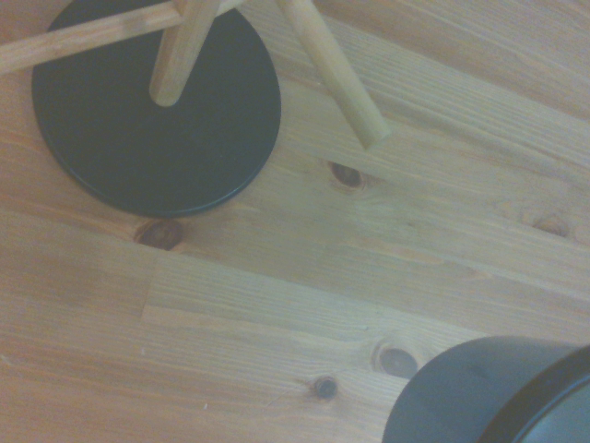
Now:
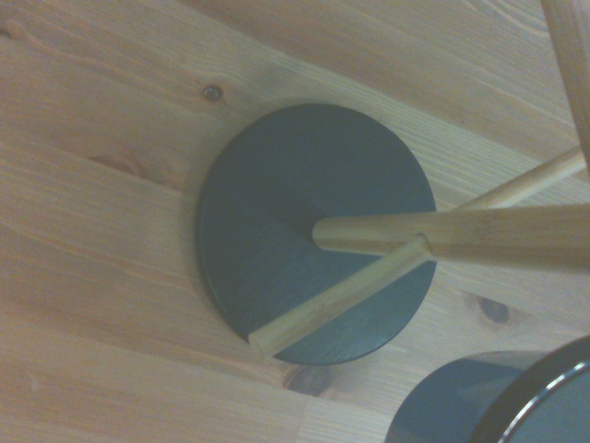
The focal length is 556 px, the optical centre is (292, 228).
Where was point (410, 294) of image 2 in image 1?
[253, 152]
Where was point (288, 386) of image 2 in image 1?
[138, 240]
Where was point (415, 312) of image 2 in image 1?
[259, 168]
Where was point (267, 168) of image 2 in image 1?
hidden
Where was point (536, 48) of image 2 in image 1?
out of view
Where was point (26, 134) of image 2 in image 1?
out of view
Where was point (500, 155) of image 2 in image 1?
[342, 33]
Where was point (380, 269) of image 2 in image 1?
[121, 21]
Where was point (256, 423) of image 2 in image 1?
[107, 273]
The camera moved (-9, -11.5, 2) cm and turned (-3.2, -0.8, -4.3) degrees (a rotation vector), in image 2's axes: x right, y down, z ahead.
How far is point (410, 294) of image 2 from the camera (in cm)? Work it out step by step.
Match in image 1: (253, 152)
Lens distortion: small
Without the rotation = (253, 152) rotated by (3.2, 0.8, 4.3) degrees = (267, 118)
Parallax in y = 118 - 294 = -176 px
Pixels from centre = 118 - 228 = -110 px
Depth = (focal length * move down - pixels from centre * move ahead) / parallax = (556 * (-11.5) - (-110) * 2) / (-176) = (-6394 - (-220)) / (-176) = -6174 / (-176) = 35.1 cm
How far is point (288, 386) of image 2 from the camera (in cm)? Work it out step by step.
Match in image 1: (138, 240)
Lens distortion: small
Without the rotation = (138, 240) rotated by (3.2, 0.8, 4.3) degrees = (147, 198)
Parallax in y = 198 - 386 = -188 px
Pixels from centre = 198 - 228 = -30 px
Depth = (focal length * move down - pixels from centre * move ahead) / parallax = (556 * (-11.5) - (-30) * 2) / (-188) = (-6394 - (-60)) / (-188) = -6334 / (-188) = 33.7 cm
